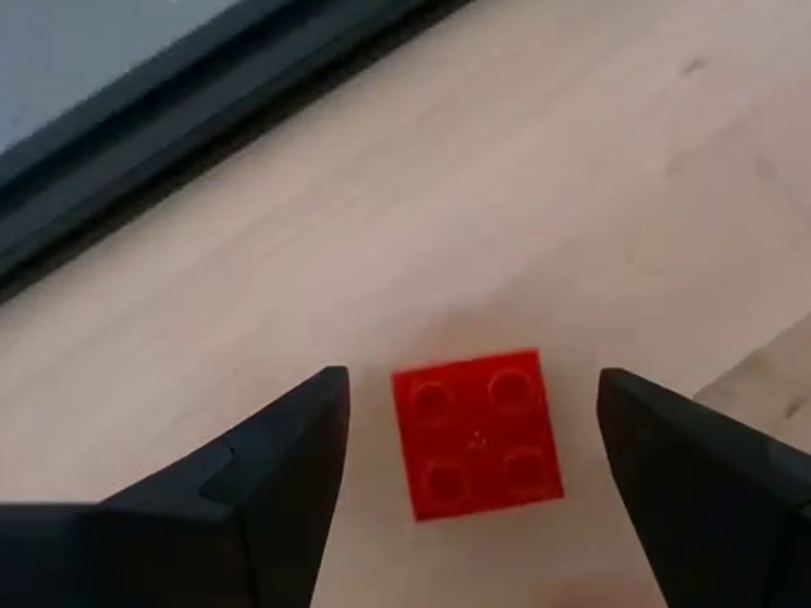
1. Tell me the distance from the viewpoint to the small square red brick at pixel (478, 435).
Roughly 4.3in.
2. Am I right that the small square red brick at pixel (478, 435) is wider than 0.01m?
Yep
